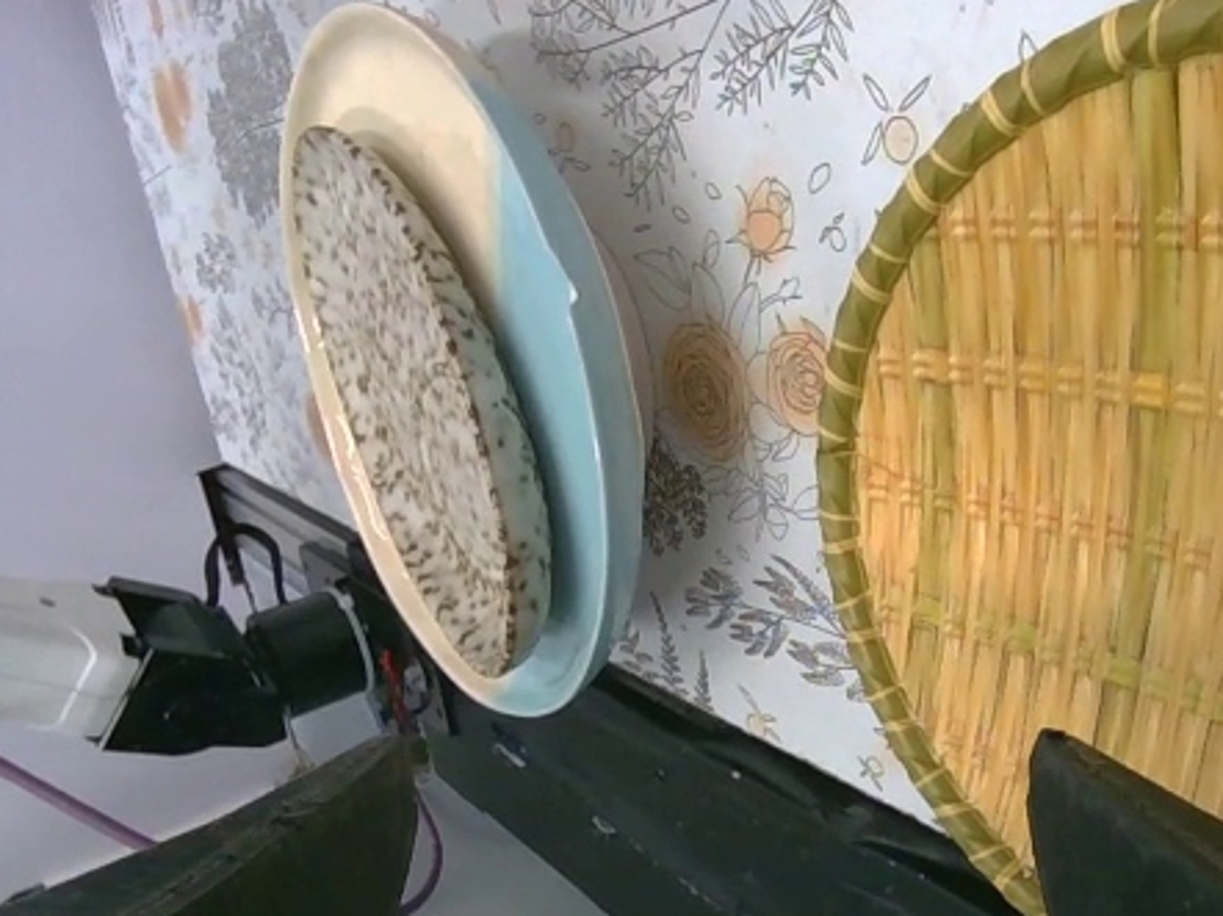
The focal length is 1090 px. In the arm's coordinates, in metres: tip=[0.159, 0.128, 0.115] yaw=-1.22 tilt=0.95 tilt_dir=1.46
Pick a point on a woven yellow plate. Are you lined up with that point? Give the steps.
Woven yellow plate: pixel (1218, 458)
Going straight down, the gripper lands at: (1128, 564)
Offset right in the image ≈ 0.013 m
Offset up in the image ≈ 0.024 m
Image right, in the arm's axes = (cos(yaw), sin(yaw)) = (cos(-1.22), sin(-1.22)) = (0.344, -0.939)
Image up, in the arm's axes = (-sin(yaw), cos(yaw)) = (0.939, 0.344)
Move = offset right × image right + offset up × image up = 0.013 × (0.344, -0.939) + 0.024 × (0.939, 0.344) = (0.027, -0.004) m
Goal = tip + move = (0.159, 0.128) + (0.027, -0.004) = (0.186, 0.124) m
Distance to move = √(0.027² + (-0.004)²) = 0.027 m
Lined up (within 0.02 m)? 0.027 ≥ 0.02, so no
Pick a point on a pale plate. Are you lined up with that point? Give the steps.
Pale plate: pixel (377, 76)
Going straight down, the gripper lands at: (1128, 564)
Offset right in the image ≈ -0.221 m
Offset up in the image ≈ 0.077 m
Image right, in the arm's axes = (cos(yaw), sin(yaw)) = (cos(-1.22), sin(-1.22)) = (0.344, -0.939)
Image up, in the arm's axes = (-sin(yaw), cos(yaw)) = (0.939, 0.344)
Move = offset right × image right + offset up × image up = -0.221 × (0.344, -0.939) + 0.077 × (0.939, 0.344) = (-0.004, 0.234) m
Goal = tip + move = (0.159, 0.128) + (-0.004, 0.234) = (0.155, 0.362) m
Distance to move = √((-0.004)² + 0.234²) = 0.234 m
Lined up (within 0.02 m)? 0.234 ≥ 0.02, so no
